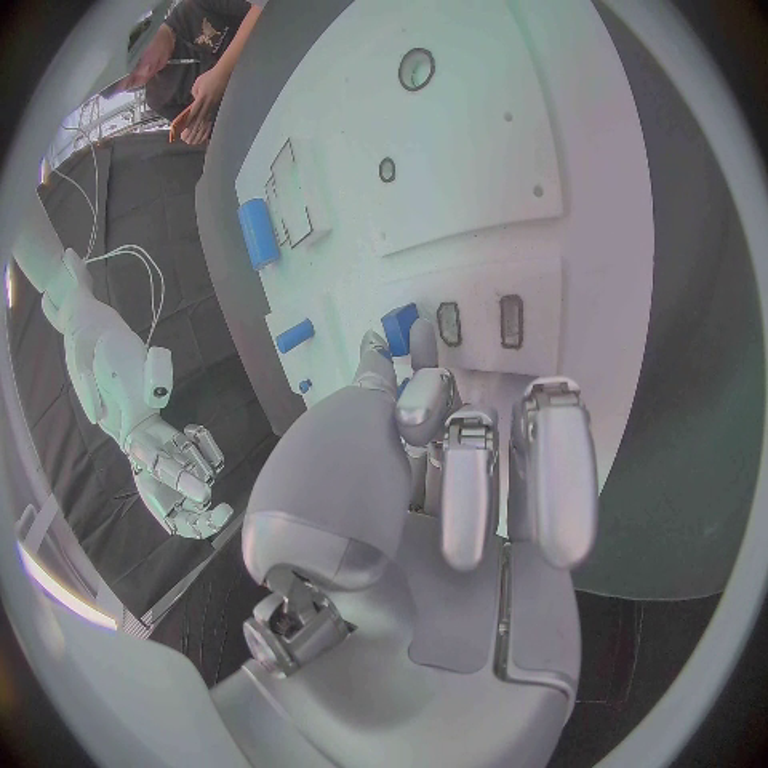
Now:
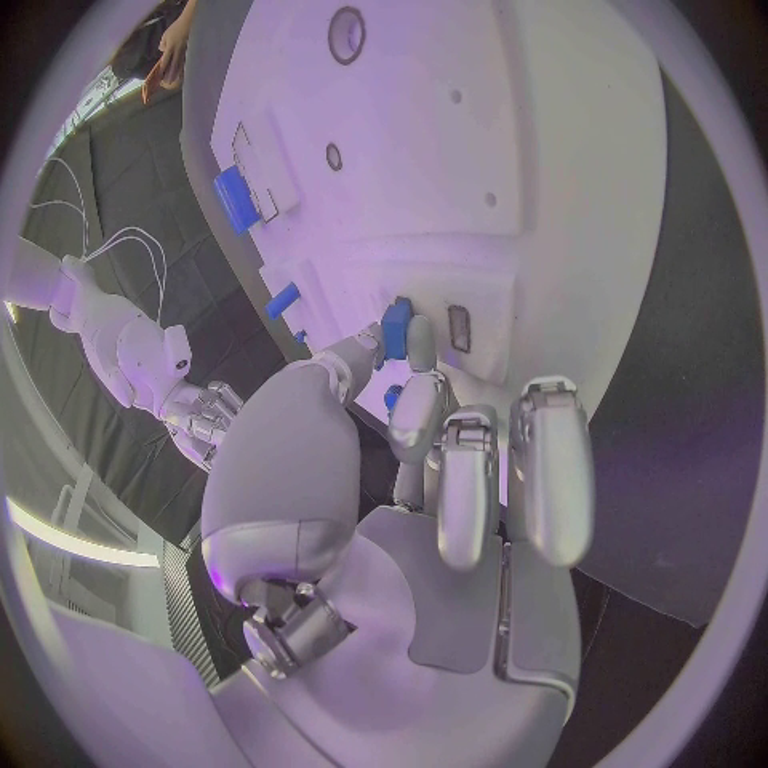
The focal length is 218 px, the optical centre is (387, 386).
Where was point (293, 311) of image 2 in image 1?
[301, 353]
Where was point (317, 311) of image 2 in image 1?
[332, 349]
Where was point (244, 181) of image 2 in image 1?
[269, 215]
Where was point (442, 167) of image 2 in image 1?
[496, 169]
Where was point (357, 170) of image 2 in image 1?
[410, 180]
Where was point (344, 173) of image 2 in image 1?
[396, 184]
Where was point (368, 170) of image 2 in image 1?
[423, 178]
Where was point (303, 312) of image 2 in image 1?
[312, 355]
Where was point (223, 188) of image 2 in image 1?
[246, 215]
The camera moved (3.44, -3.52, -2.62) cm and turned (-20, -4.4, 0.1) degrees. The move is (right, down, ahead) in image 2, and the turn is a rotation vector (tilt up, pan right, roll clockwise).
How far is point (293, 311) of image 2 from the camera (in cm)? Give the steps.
Same point in image 1: (301, 353)
Lens distortion: too large to triangulate
Estimated depth ~ 26.3 cm
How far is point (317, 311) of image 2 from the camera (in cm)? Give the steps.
Same point in image 1: (332, 349)
Lens distortion: too large to triangulate
Estimated depth ~ 21.4 cm
